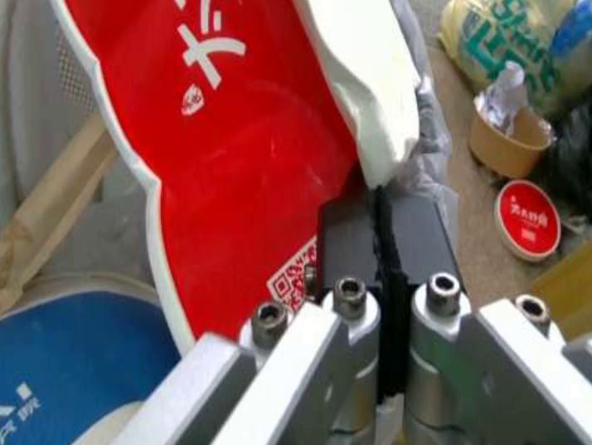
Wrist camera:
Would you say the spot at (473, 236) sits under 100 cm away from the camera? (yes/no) Yes
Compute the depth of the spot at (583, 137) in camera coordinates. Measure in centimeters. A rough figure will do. Approximately 65 cm
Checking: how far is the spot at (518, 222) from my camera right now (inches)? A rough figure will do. Approximately 26 in
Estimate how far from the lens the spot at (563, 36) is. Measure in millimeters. Approximately 655 mm
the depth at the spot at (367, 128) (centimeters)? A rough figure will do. Approximately 12 cm
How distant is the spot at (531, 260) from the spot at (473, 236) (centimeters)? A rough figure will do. Approximately 11 cm
